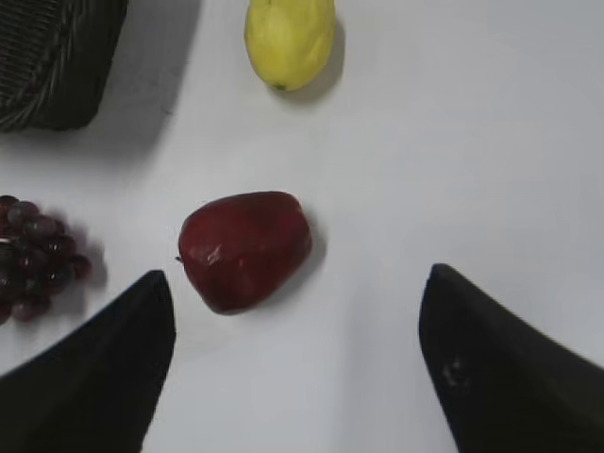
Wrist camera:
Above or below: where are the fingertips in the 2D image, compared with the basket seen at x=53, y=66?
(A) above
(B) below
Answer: B
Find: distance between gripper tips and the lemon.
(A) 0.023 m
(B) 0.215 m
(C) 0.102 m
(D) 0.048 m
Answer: B
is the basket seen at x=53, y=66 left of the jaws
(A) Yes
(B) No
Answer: A
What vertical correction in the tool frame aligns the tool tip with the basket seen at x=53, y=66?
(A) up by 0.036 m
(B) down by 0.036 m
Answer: A
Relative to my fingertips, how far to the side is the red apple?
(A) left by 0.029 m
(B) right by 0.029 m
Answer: A
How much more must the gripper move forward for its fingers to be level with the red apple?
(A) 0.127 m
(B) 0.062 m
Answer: A
